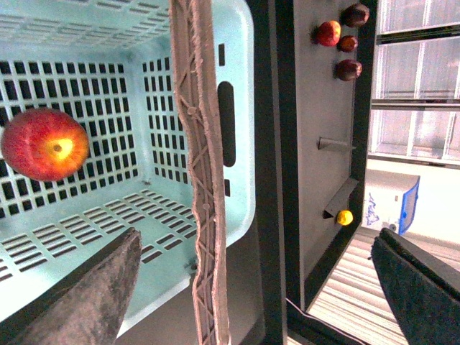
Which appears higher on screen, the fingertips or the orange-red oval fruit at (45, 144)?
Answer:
The orange-red oval fruit at (45, 144)
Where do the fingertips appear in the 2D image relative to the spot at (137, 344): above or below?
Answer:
Above
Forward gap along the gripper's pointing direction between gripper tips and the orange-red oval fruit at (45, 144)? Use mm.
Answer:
Approx. 195 mm
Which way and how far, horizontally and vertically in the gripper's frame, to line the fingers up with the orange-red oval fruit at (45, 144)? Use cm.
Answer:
Left: 19.9 cm, then down: 4.9 cm
